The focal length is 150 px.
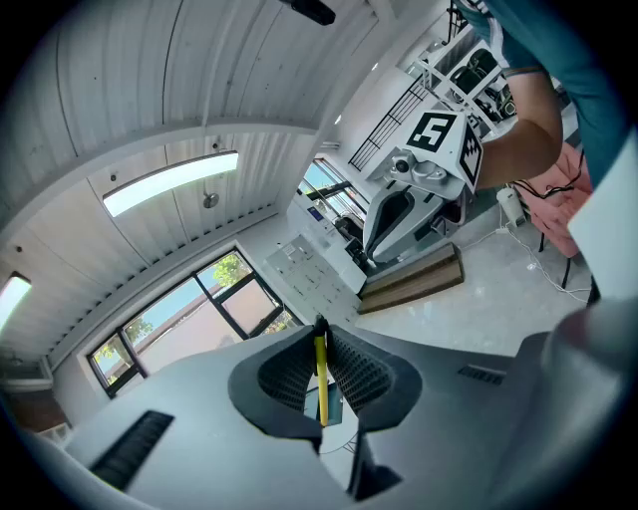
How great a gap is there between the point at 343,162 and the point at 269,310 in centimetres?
757.6

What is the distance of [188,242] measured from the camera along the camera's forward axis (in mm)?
2047

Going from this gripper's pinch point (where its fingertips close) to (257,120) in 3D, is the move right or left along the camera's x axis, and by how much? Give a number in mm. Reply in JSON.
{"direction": "left", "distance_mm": 617}

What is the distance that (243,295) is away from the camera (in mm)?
2551

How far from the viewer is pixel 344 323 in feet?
7.813

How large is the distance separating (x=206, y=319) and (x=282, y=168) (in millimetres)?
2920

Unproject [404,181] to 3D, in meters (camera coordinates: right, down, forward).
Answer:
(0.121, -0.098, 0.180)

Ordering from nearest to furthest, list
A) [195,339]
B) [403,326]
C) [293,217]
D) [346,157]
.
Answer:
[403,326], [195,339], [293,217], [346,157]

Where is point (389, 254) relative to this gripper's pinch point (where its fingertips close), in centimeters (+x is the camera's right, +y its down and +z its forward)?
(8.2, -5.0, 6.6)

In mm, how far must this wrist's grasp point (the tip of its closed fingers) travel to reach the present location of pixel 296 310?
2726

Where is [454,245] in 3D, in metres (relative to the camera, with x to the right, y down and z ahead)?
(1.957, -0.092, 1.708)

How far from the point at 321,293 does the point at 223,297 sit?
67.10 inches

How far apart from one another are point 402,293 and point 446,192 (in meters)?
2.280

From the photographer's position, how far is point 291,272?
2.387 m

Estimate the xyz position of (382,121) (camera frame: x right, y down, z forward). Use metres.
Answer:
(2.956, -5.940, 5.197)

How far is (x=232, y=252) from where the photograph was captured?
275.7 centimetres

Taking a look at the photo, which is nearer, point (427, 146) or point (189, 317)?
point (427, 146)

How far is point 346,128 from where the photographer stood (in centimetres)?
620.8

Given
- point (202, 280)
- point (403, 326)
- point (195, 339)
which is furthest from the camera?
point (202, 280)

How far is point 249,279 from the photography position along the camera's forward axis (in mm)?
2686

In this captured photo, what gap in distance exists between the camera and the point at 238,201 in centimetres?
232.5

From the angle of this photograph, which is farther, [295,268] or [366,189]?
[366,189]

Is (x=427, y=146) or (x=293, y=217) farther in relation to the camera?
(x=293, y=217)

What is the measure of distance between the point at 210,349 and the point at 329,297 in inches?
85.58

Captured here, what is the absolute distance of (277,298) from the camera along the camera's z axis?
276.6 cm

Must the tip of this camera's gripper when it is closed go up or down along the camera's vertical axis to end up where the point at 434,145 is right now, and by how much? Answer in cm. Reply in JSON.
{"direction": "up", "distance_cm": 17.9}

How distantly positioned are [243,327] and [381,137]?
8646mm
